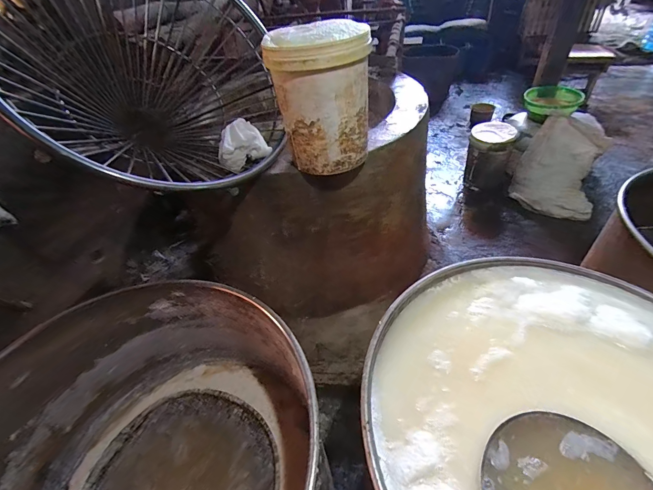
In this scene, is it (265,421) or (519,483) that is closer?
(519,483)

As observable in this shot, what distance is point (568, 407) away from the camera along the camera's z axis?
61.8cm

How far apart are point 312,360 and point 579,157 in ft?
6.708

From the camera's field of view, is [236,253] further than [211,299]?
Yes

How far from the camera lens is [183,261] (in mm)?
2028

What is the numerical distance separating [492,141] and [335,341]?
1.684m

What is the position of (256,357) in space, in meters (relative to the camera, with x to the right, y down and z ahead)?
(-0.231, 0.371, 1.096)

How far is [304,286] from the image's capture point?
1.498 meters

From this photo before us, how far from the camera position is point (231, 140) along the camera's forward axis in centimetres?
110.0

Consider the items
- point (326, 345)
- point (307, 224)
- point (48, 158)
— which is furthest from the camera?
point (326, 345)

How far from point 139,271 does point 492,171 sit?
2.397 meters

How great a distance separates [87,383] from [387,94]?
1.708 m

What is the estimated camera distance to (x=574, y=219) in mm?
2128

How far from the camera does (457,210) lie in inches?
87.76

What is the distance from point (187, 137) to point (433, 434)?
134.7 cm

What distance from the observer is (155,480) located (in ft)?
3.109

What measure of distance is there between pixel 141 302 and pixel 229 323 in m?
0.240

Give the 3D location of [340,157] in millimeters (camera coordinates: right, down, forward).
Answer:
(45, -272, 1027)

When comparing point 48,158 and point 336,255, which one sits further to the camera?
point 336,255

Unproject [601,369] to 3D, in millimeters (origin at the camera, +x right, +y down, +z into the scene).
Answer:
(548, 248, 649)

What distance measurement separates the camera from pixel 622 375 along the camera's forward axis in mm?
636

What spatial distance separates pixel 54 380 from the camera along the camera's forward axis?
88.2 cm

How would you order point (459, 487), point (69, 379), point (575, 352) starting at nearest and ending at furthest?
point (459, 487) < point (575, 352) < point (69, 379)
